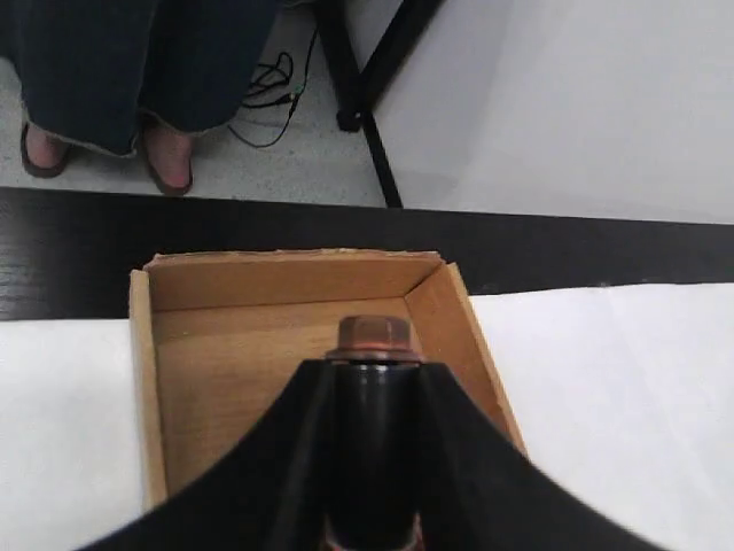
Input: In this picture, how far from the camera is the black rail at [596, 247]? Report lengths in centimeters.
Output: roughly 42 cm
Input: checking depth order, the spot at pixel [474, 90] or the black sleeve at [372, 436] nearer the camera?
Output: the black sleeve at [372, 436]
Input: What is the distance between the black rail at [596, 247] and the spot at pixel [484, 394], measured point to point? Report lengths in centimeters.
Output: roughly 20 cm
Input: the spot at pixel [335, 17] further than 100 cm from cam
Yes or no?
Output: yes
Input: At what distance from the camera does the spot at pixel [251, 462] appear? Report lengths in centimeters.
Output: roughly 8 cm
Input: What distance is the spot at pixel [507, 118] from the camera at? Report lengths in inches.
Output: roughly 40 in
